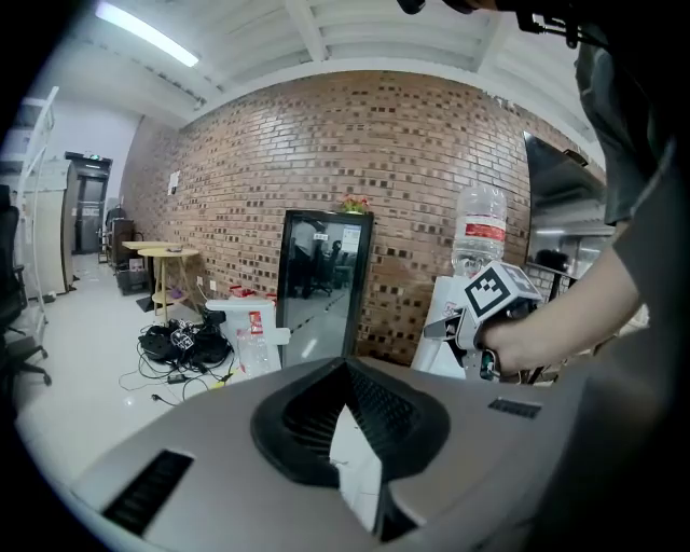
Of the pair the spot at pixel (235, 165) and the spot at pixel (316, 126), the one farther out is the spot at pixel (235, 165).
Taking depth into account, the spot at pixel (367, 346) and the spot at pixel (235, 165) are 198.2 cm apart.
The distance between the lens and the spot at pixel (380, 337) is 114.5 cm.
